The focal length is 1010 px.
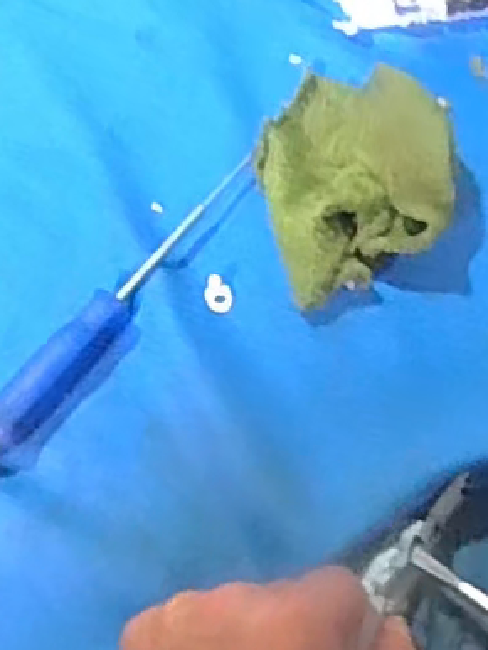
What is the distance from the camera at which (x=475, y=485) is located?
1.269 feet

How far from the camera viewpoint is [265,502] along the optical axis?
397 millimetres

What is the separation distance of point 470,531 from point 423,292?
11.2cm

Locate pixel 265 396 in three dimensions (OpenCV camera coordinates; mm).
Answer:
(9, 30, 428)

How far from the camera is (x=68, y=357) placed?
434 millimetres

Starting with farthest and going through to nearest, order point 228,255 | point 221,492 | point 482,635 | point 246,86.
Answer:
point 246,86
point 228,255
point 221,492
point 482,635

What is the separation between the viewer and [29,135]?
50.1 cm

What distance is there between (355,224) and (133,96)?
14.0 cm

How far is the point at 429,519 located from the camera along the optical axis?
381mm

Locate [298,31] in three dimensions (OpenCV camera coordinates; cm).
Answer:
(2.9, -15.4, 52.8)

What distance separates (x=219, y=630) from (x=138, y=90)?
0.288m

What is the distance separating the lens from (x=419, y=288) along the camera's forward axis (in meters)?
0.448

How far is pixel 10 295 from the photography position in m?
0.461

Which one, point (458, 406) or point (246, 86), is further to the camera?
point (246, 86)

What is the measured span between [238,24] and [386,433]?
24.5 cm

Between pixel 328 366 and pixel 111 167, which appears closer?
pixel 328 366

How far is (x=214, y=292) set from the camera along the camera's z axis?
1.486ft

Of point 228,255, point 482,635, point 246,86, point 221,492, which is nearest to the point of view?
point 482,635

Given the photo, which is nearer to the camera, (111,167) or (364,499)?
(364,499)

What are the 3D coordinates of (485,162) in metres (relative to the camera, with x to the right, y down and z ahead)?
(0.116, -0.078, 0.479)

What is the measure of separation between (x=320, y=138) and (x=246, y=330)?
0.354 ft

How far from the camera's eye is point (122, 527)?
40.3cm

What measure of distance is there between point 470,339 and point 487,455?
2.58 inches
